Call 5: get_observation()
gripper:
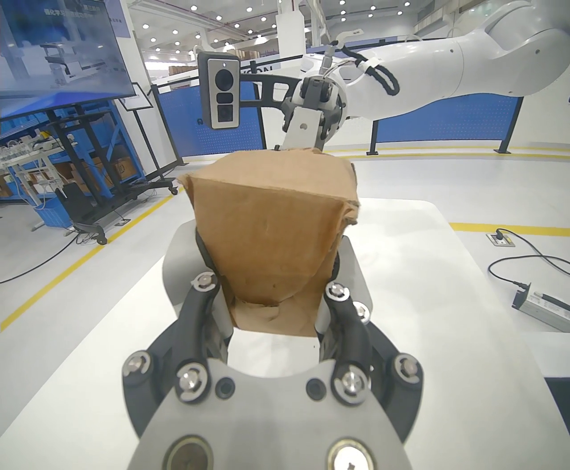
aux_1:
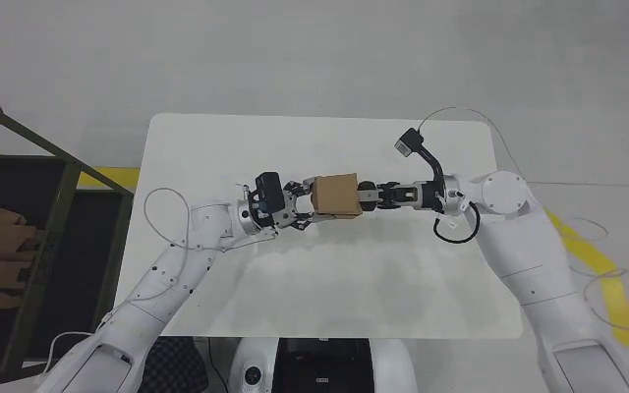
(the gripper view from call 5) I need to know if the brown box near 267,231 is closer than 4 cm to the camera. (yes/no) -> no
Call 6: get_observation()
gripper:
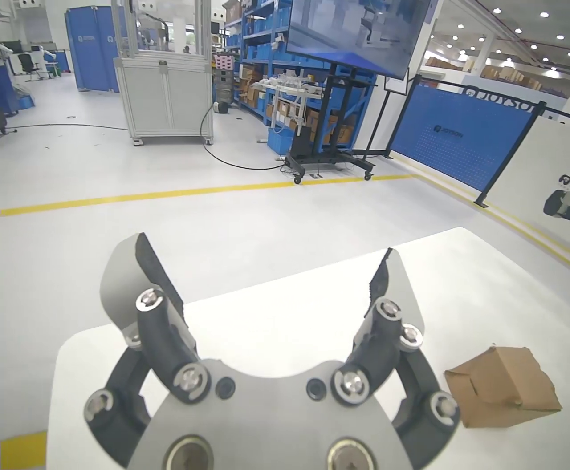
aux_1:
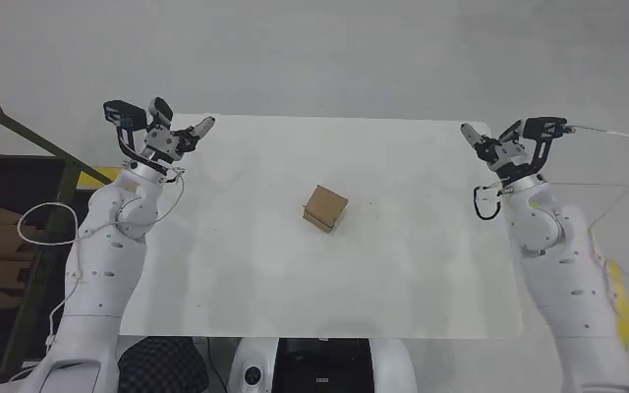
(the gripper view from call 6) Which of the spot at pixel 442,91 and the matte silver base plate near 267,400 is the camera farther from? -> the spot at pixel 442,91
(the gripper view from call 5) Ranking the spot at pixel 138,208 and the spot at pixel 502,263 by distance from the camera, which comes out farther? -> the spot at pixel 138,208
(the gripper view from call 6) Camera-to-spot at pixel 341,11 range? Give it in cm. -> approximately 150 cm
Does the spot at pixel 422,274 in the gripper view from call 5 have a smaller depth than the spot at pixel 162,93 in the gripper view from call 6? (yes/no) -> yes
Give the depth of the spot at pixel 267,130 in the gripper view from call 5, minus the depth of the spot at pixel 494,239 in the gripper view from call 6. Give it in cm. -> 98 cm
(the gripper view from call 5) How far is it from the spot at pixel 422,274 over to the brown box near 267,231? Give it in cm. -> approximately 36 cm
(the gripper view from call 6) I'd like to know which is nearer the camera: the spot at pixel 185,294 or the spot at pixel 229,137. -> the spot at pixel 185,294
